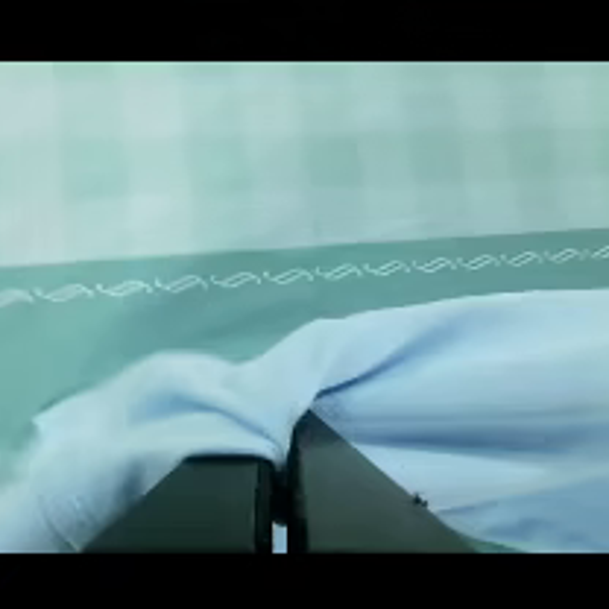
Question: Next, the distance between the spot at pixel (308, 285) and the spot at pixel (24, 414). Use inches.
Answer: I get 7.4 inches.

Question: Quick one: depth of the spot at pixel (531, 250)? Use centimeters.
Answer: The depth is 50.9 centimeters.

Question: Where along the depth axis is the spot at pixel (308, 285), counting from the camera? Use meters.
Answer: 0.455 meters or so.

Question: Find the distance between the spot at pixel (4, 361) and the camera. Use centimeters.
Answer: Its depth is about 39.7 centimeters.

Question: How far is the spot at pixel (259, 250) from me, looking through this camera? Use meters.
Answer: Depth: 0.449 meters.

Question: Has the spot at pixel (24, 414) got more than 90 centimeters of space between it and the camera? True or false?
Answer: false

